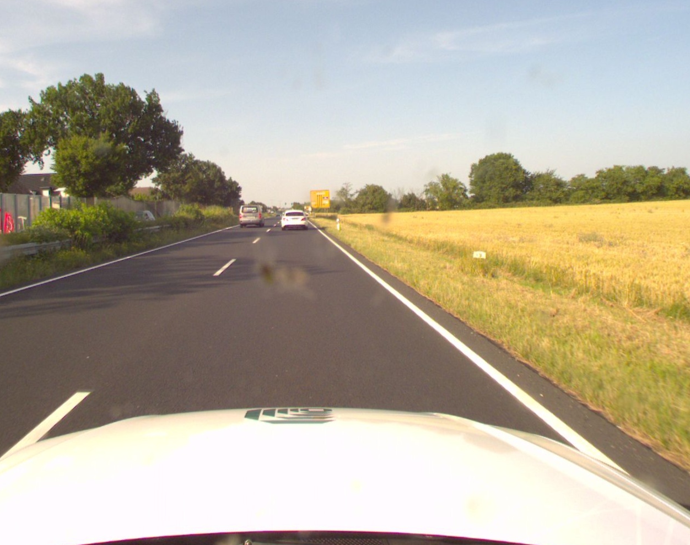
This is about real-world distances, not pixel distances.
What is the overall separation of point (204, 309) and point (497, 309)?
4306mm

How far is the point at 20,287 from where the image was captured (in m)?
10.1

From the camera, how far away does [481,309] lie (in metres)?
7.84

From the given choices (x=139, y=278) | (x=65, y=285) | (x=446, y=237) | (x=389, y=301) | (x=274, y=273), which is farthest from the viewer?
(x=446, y=237)

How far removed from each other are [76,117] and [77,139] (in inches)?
181

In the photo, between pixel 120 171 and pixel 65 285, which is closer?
pixel 65 285

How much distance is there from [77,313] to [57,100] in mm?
65142

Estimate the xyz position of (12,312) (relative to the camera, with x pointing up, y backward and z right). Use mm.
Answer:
(-632, -7824, -5181)

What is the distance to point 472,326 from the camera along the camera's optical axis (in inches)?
287

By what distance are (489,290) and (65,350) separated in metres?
7.37

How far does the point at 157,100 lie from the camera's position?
69399mm

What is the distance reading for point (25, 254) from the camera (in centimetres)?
1305

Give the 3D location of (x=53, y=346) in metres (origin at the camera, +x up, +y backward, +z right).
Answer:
(-0.83, -5.85, -3.34)

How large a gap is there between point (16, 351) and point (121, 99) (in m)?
66.4

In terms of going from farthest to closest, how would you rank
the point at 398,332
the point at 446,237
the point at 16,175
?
the point at 16,175
the point at 446,237
the point at 398,332

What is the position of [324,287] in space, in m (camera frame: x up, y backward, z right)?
(-0.26, -10.42, -0.47)

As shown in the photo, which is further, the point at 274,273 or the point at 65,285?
the point at 274,273

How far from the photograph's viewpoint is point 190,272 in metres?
13.0

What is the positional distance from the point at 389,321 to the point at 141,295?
4.73 metres

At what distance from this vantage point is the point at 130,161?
67104 mm

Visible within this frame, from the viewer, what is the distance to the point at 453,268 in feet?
45.3

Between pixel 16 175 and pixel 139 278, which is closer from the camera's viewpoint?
pixel 139 278

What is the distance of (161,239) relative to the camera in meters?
24.5
